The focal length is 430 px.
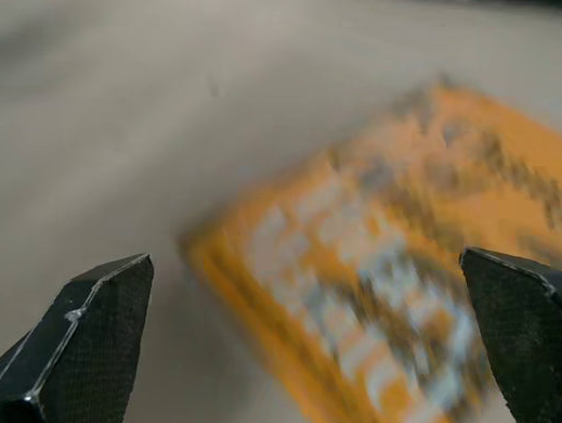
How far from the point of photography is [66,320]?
0.07m

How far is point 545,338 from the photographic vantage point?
0.07 metres

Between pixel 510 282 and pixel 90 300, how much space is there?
7.7cm

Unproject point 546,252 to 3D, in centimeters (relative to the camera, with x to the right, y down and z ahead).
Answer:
(12.8, 2.0, 20.7)

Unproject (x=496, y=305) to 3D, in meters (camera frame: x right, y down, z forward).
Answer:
(0.044, 0.019, 0.088)

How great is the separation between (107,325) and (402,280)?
5.46 inches

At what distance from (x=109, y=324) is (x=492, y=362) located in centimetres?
7.7

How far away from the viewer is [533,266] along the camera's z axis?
0.08m

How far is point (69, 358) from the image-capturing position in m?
0.06

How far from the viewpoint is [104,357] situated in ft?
0.23

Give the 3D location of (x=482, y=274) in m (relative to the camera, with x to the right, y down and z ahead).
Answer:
(0.044, 0.014, 0.093)

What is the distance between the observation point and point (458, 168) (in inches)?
9.08

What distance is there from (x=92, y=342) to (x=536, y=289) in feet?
0.25

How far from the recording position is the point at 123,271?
8.5 cm

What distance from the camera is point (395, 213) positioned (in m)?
0.21

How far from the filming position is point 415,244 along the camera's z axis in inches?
7.81
